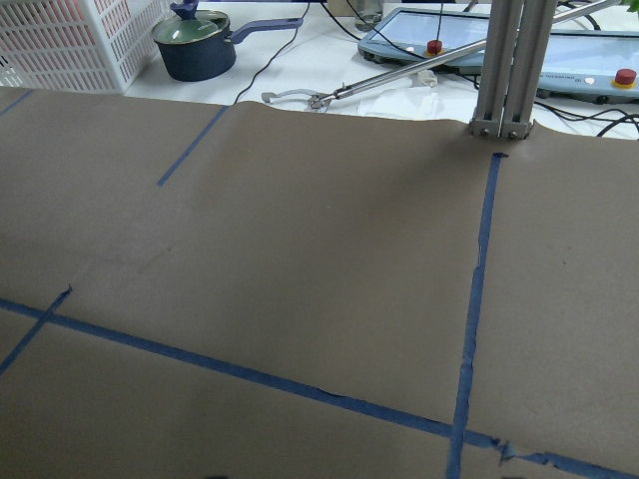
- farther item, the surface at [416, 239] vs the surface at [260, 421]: surface at [416, 239]
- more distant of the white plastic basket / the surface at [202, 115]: white plastic basket
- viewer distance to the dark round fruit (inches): No dark round fruit in view
